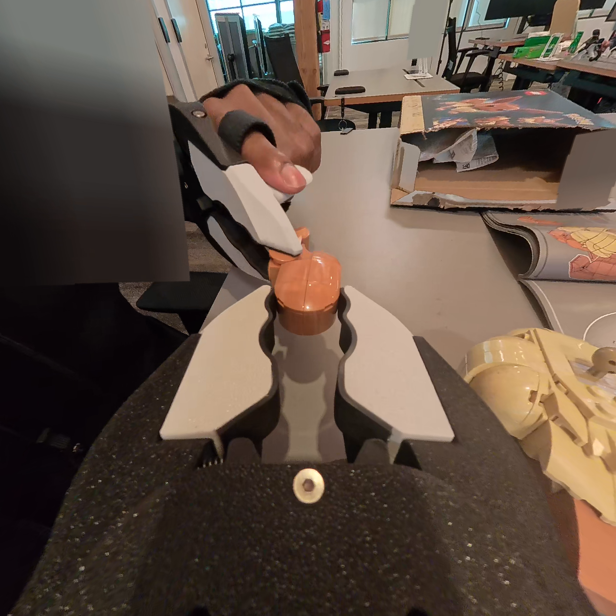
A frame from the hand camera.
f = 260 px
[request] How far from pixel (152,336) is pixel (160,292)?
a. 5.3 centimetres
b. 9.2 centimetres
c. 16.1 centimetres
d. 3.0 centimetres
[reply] c. 16.1 centimetres
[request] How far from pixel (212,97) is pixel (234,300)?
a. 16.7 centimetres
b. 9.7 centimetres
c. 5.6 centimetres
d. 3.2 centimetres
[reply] a. 16.7 centimetres
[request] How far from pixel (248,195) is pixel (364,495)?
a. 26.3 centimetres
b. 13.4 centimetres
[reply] b. 13.4 centimetres
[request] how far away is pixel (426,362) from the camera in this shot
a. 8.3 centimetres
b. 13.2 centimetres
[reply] a. 8.3 centimetres
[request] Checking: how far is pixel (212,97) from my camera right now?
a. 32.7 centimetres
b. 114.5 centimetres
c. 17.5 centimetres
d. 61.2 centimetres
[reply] c. 17.5 centimetres
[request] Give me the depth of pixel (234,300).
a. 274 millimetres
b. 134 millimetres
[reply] a. 274 millimetres
